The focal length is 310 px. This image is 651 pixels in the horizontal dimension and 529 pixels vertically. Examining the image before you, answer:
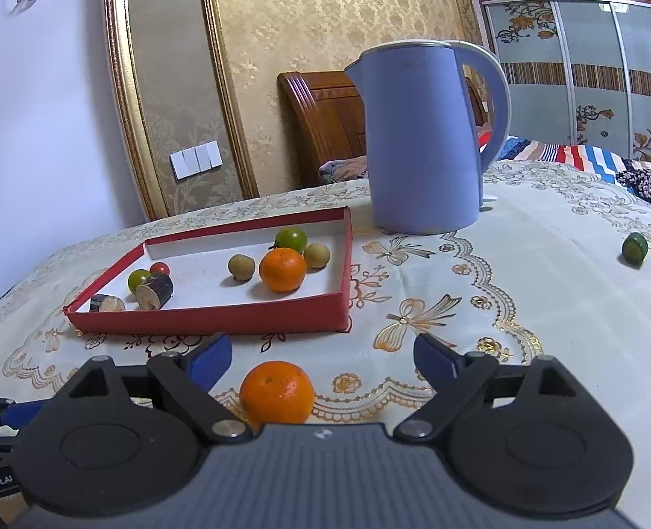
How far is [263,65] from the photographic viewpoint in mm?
1097

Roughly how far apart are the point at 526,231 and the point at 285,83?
114.0 cm

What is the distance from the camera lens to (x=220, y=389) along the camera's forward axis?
207 mm

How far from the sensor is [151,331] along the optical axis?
27.1cm

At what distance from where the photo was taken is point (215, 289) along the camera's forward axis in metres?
0.337

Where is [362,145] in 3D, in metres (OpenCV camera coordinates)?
(0.169, -0.536, 1.364)

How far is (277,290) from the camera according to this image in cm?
29.9

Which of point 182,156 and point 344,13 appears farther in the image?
point 344,13

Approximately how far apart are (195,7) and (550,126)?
133.03 inches

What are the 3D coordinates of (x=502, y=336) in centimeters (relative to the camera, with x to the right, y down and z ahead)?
(12.7, 5.2, 20.1)

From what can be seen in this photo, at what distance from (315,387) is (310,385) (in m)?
0.026

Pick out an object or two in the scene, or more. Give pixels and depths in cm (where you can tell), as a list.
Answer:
- small green fruit [634,247]
- tall blue kettle [421,138]: 33.4 cm

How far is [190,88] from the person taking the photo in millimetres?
906

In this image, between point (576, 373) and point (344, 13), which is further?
point (344, 13)

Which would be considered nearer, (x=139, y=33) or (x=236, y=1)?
(x=139, y=33)

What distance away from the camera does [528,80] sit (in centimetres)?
245.3

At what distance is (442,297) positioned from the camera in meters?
0.254

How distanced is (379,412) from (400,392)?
1.9cm
